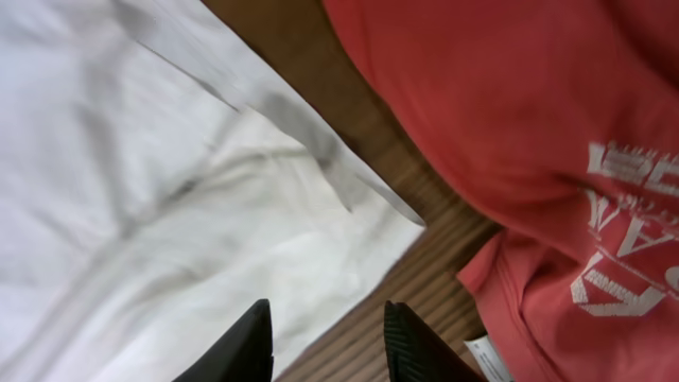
Does going left move the gripper away from the white cloth at (183, 213)? Return JSON.
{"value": false}
Which direction, right or left, gets the white cloth at (183, 213) over to the white care label at (482, 348)? Return JSON.
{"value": "right"}
Is the red T-shirt at (524, 84) at a distance of more than 70 millimetres from the gripper's fingertips, in a straight line? Return JSON.
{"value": true}
In this photo, which way must the red T-shirt at (524, 84) travel vertically to reach the white cloth at (183, 213): up or down? Return JSON.
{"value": "down"}
